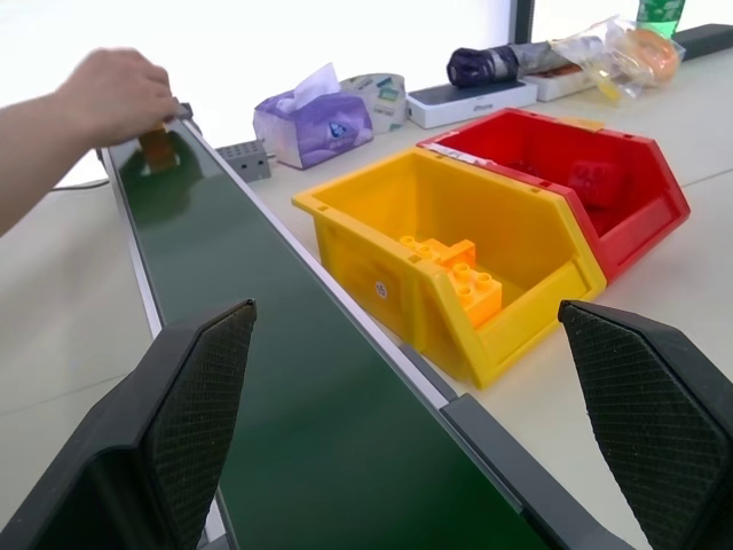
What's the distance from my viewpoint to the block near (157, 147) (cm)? Depth: 44.6 cm.
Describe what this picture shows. A hand holds a small block over the far end of a green conveyor belt, beside a yellow bin with blocks in it and a red bin, with a purple tissue pack and other items behind.
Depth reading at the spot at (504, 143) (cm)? The depth is 41.2 cm.
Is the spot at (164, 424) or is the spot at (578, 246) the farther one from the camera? I think the spot at (578, 246).
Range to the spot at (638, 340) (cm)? I'd say 7.5 cm.
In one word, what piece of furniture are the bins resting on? Table
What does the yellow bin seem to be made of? It seems to be made of plastic.
